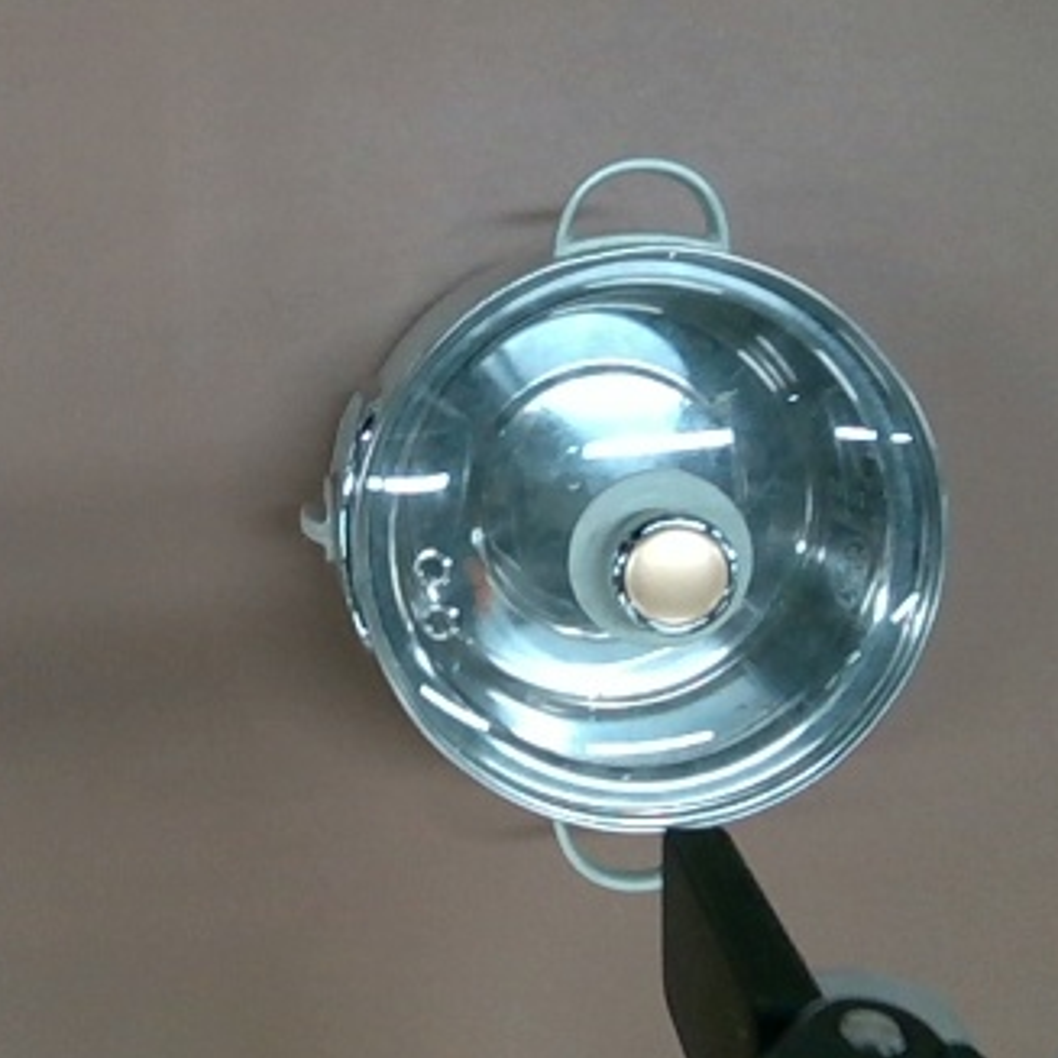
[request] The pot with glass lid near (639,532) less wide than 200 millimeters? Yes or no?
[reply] no
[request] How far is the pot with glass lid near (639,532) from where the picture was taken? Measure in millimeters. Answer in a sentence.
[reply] In this image, the depth of the pot with glass lid near (639,532) is roughly 468 millimeters.
